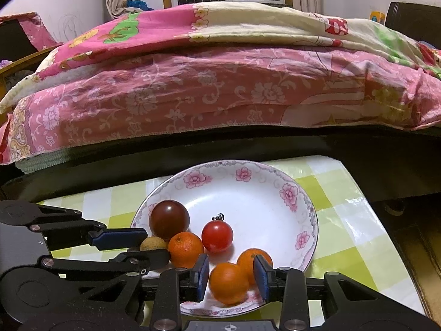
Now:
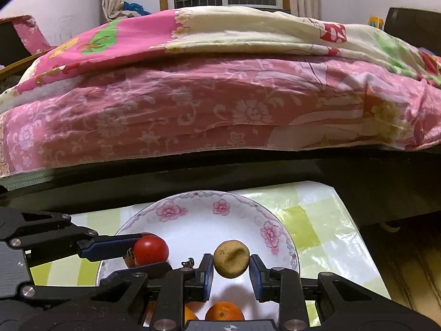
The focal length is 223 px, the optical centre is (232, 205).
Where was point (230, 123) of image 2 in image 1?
[249, 102]
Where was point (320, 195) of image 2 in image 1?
[329, 167]
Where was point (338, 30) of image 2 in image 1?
[341, 24]
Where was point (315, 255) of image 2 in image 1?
[328, 216]
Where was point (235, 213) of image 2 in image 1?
[256, 178]
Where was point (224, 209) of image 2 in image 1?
[246, 176]
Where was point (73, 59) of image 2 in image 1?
[96, 47]
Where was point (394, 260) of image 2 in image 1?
[398, 241]
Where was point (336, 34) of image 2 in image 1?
[339, 28]
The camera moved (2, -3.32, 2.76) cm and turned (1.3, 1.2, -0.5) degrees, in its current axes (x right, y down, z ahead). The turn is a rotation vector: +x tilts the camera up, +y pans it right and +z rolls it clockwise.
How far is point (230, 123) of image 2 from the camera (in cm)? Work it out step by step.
In image 1: (249, 102)
Lens distortion: too large to triangulate
Depth by eye: about 23.7 cm
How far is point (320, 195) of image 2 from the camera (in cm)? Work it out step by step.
In image 1: (329, 167)
Lens distortion: too large to triangulate
Depth by eye: about 26.1 cm
